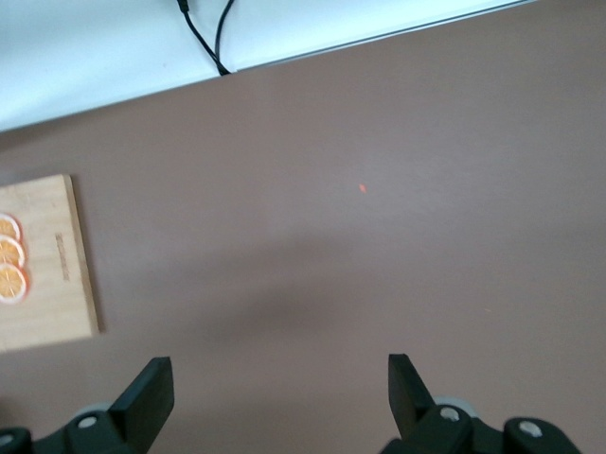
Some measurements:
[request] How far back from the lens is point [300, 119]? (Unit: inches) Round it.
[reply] Roughly 20 in.
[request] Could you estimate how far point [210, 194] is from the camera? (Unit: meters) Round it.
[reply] 0.51 m, roughly.
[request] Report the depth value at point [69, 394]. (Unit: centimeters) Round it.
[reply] Estimated at 54 cm.
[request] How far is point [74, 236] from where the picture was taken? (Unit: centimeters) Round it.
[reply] Around 52 cm.
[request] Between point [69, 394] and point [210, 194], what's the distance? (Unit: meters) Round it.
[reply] The distance is about 0.37 m.
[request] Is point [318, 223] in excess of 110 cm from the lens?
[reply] no
